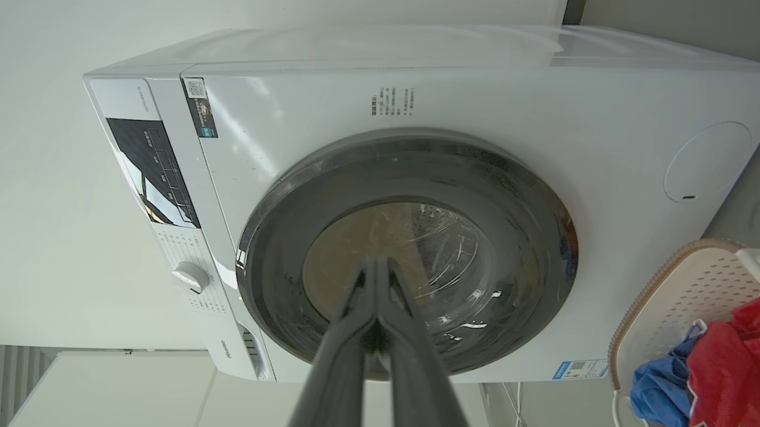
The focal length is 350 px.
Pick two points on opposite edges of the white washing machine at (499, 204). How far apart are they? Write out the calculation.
True size ≈ 81.0 cm
Edge pixels: (139, 204), (720, 204)
Apparent size = 720 - 139 = 581 px
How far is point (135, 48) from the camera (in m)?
0.814
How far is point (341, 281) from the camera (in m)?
0.577
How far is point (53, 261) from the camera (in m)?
1.192
